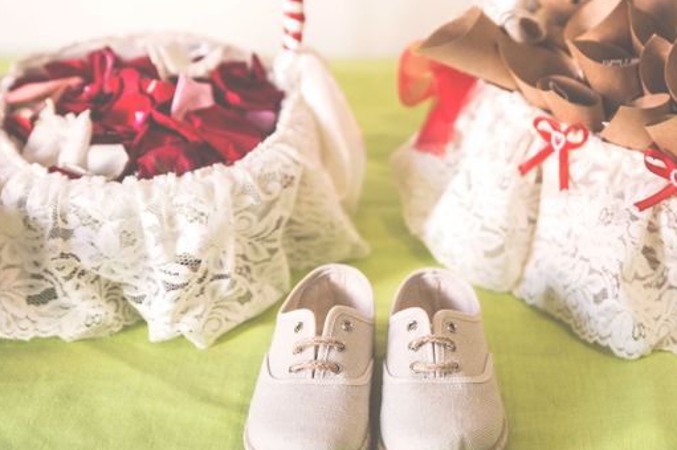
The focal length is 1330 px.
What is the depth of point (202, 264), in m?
0.71
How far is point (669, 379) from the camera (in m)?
0.71
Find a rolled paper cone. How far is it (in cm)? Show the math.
Location: (470, 48)
Edges: (436, 31), (514, 84)
Apparent size = sqrt((514 - 436)^2 + (84 - 31)^2) = 94 px
Physical size: about 5.3 cm
Distance from the camera = focal length * physical size / apparent size = 1330 * 5.3 / 94 = 75.0 cm
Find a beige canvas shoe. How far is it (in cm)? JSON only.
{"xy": [314, 384], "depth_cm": 65.8}
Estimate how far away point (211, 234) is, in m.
0.70
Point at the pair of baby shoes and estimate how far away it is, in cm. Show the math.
Location: (414, 384)
Edges: (255, 395), (493, 373)
Apparent size = sqrt((493 - 255)^2 + (395 - 373)^2) = 239 px
Physical size: about 11.9 cm
Distance from the camera = focal length * physical size / apparent size = 1330 * 11.9 / 239 = 66.2 cm
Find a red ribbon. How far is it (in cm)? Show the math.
Location: (435, 89)
Edges: (417, 43), (444, 151)
Apparent size = sqrt((444 - 417)^2 + (151 - 43)^2) = 111 px
Physical size: about 7.0 cm
Distance from the camera = focal length * physical size / apparent size = 1330 * 7.0 / 111 = 83.9 cm
